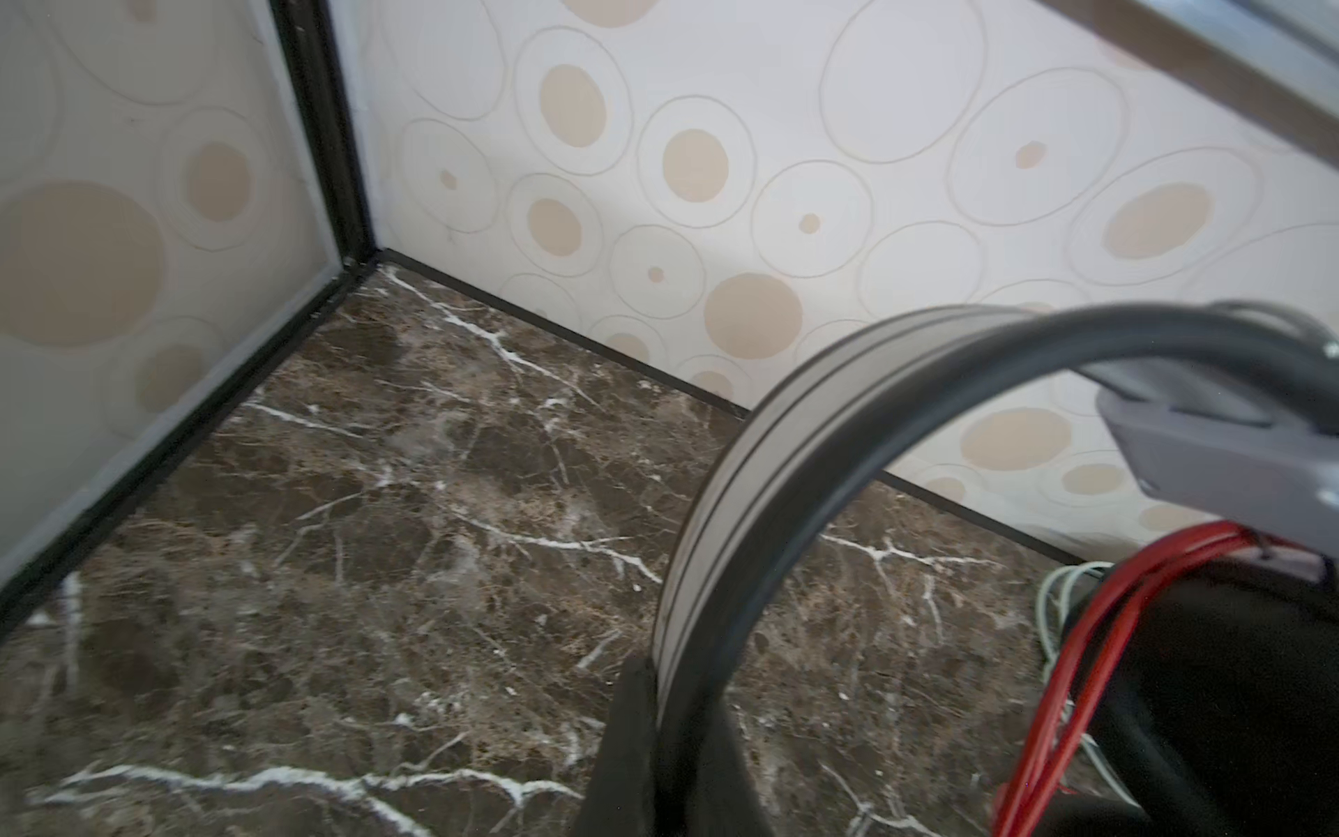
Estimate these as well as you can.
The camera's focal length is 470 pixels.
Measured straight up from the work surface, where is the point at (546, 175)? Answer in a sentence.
Measured up from the work surface, the point at (546, 175) is at 141 mm.

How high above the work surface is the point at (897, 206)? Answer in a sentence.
The point at (897, 206) is 248 mm above the work surface.

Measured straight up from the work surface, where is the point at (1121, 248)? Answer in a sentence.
The point at (1121, 248) is 294 mm above the work surface.

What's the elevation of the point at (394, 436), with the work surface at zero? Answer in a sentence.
The point at (394, 436) is 0 mm above the work surface.

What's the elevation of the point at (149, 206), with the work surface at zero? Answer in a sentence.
Relative to the work surface, the height of the point at (149, 206) is 108 mm.

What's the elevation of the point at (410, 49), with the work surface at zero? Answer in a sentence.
The point at (410, 49) is 190 mm above the work surface.

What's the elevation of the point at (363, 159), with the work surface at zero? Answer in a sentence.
Measured up from the work surface, the point at (363, 159) is at 75 mm.

